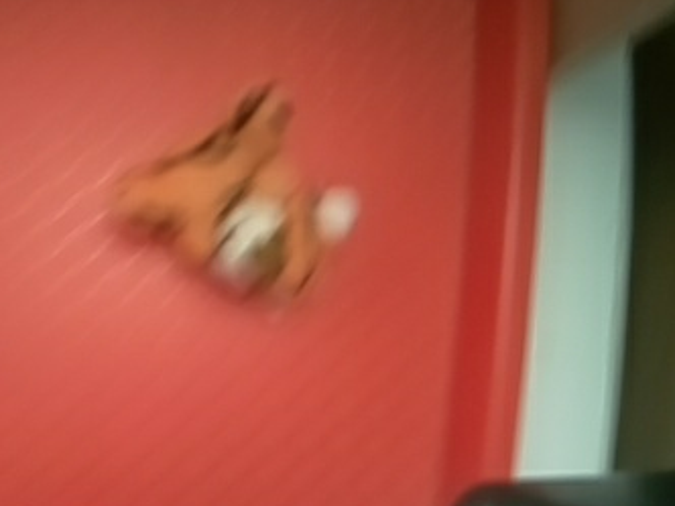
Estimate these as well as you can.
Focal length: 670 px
<question>What's the depth to the spot at 45,419?</question>
<answer>Around 0.195 m</answer>
<question>How far away from the viewer does the spot at 450,94 sit?</question>
<answer>Around 0.256 m</answer>
<question>0.4 m — is the spot at 436,356 closer than that to the camera? Write 1 for yes and 0 for no.</question>
<answer>1</answer>
<question>what is distance between the spot at 137,47 and the spot at 106,66</question>
<answer>Around 0.012 m</answer>
<question>Looking from the camera, how much further away is the spot at 539,19 than the spot at 106,66?</question>
<answer>Around 0.036 m</answer>
<question>What's the length of the vector from the spot at 316,348 to the spot at 436,356?</question>
<answer>Around 0.042 m</answer>
<question>Find the distance between the spot at 137,47 and the camera.</question>
<answer>Around 0.225 m</answer>
